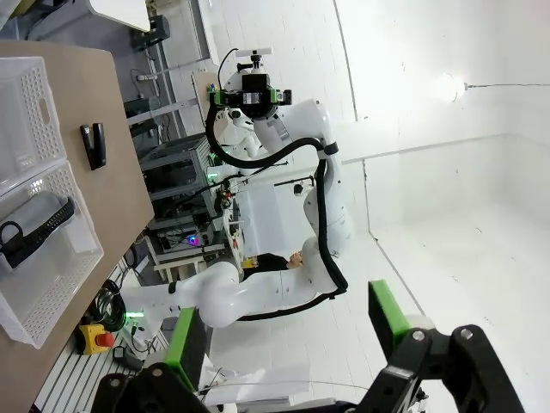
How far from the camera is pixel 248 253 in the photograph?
292.6 cm

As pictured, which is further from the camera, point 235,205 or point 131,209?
point 235,205

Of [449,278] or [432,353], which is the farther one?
[449,278]

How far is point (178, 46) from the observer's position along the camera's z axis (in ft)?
9.78

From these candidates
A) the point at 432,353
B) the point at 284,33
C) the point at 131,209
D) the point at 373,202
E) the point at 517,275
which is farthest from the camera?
the point at 373,202

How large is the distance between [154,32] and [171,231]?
1.88m

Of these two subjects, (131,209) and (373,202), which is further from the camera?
(373,202)

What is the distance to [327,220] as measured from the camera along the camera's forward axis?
2.570ft

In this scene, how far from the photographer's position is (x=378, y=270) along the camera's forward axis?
10.985ft

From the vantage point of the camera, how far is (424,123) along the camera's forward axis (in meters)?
3.46

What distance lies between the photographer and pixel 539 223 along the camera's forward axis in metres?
2.99

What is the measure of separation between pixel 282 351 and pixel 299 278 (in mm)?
2081

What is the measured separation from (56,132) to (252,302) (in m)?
0.66

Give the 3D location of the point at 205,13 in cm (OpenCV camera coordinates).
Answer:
(-67.7, -211.7, 279.4)

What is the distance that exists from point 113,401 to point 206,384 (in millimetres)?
1281

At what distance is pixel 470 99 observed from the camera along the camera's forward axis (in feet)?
10.74

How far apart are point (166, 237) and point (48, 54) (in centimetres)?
236.1

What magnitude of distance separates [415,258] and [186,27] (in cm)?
365.1

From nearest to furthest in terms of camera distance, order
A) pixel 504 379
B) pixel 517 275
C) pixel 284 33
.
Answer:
pixel 504 379
pixel 517 275
pixel 284 33

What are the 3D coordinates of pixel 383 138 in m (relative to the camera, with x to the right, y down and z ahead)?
(1.397, -0.909, 3.580)

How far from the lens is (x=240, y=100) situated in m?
0.58

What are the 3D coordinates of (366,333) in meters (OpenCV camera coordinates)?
(0.866, 1.073, 2.562)

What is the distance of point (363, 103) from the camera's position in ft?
11.14
